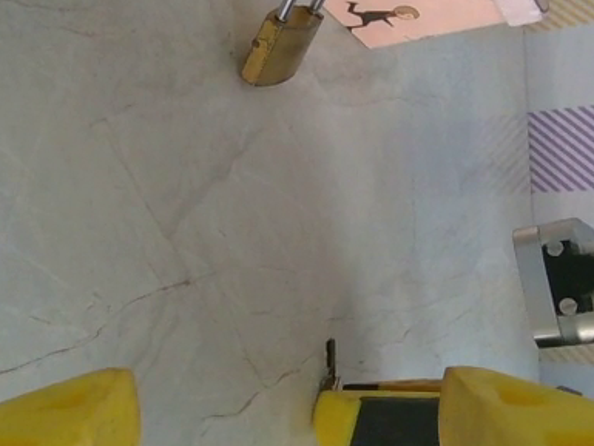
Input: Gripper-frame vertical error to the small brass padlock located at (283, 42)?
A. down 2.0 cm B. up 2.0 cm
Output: B
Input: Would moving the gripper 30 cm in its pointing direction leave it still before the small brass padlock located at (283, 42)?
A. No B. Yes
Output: A
